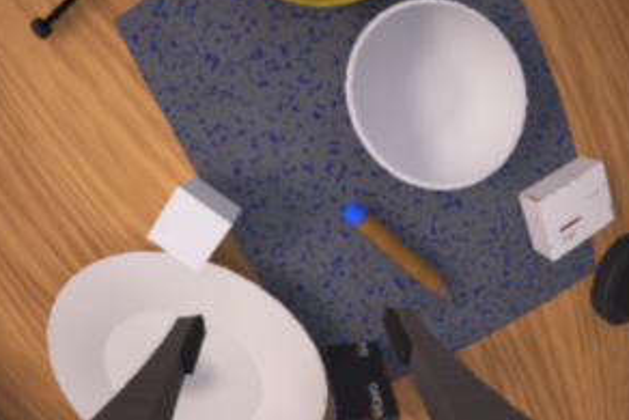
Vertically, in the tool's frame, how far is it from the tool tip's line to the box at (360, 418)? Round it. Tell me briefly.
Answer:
Offset is 0.11 m down.
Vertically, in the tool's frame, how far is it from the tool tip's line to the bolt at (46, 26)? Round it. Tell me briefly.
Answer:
Offset is 0.13 m up.
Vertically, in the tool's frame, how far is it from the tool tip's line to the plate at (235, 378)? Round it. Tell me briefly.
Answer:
Offset is 0.15 m down.
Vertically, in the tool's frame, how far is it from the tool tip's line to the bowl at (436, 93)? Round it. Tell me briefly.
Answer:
Offset is 0.07 m up.
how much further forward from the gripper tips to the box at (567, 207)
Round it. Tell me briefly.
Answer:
0.12 m or so.
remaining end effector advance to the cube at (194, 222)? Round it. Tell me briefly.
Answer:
About 0.12 m.
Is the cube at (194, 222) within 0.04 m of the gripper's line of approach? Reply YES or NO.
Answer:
NO
